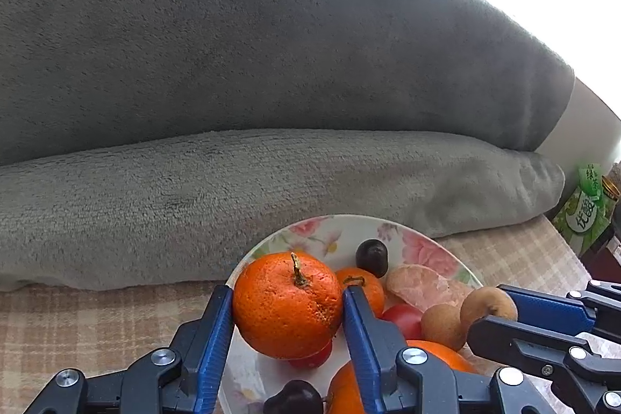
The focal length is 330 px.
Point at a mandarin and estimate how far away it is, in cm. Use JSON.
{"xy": [287, 305], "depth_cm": 10.4}
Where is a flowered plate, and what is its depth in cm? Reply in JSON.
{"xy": [425, 239], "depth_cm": 21.5}
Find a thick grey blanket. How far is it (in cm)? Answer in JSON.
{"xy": [209, 78], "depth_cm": 15.9}
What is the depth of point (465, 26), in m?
0.183
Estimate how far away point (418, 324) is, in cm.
16.4
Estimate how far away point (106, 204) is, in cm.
14.0
